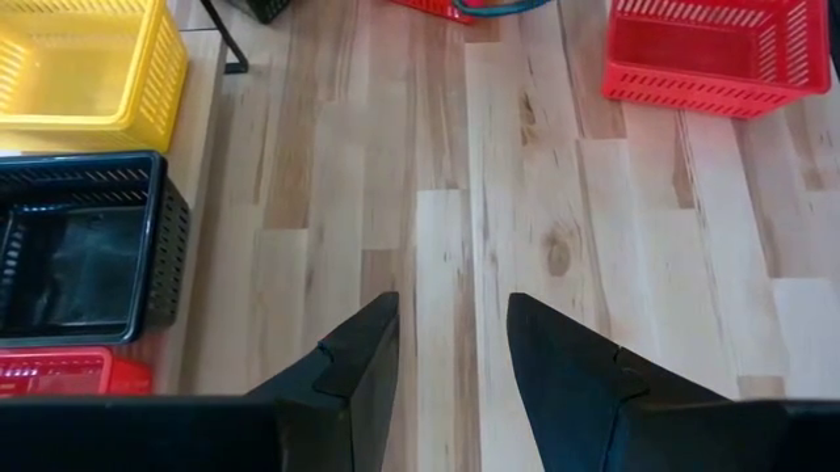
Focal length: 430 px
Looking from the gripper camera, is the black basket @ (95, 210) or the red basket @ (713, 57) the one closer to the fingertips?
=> black basket
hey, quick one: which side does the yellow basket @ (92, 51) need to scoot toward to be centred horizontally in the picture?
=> right
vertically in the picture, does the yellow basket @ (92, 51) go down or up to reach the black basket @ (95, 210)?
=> down
